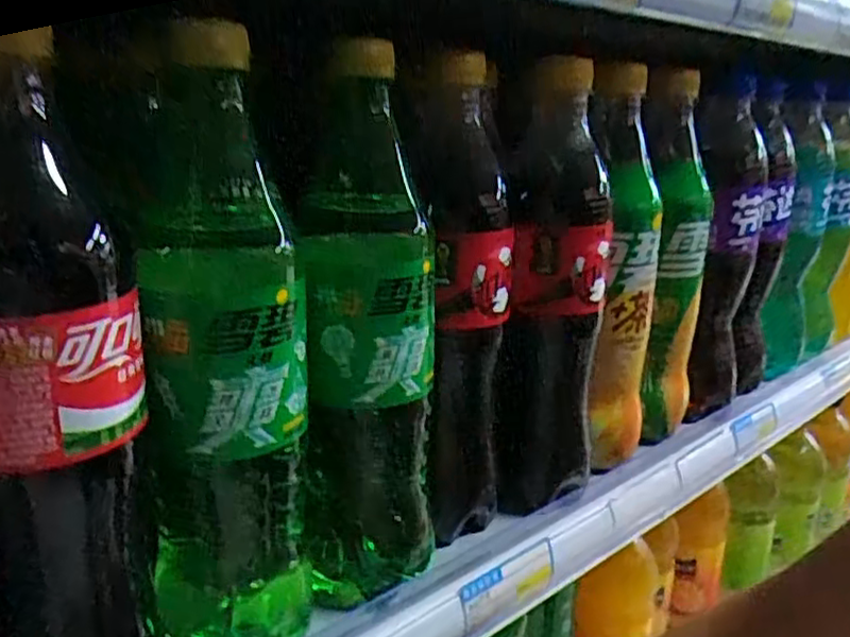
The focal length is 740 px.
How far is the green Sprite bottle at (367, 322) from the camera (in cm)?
31.6
